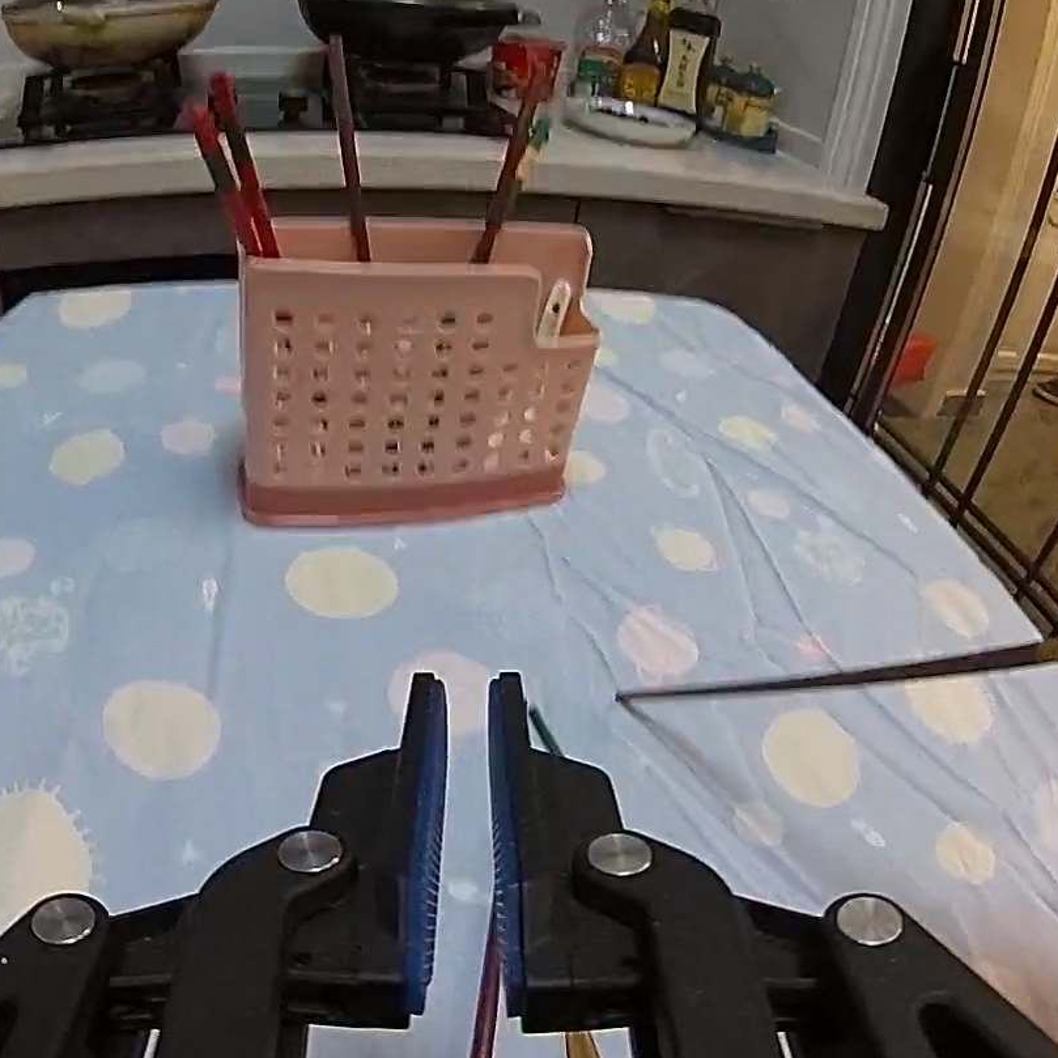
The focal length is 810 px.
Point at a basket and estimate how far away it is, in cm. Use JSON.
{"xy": [403, 389], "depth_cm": 38.7}
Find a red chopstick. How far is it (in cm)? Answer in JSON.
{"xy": [258, 205], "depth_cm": 32.4}
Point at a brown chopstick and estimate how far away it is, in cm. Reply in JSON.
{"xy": [338, 64], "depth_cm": 35.7}
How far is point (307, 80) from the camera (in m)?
1.206
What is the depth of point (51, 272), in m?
0.830
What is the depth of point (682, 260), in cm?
106.5
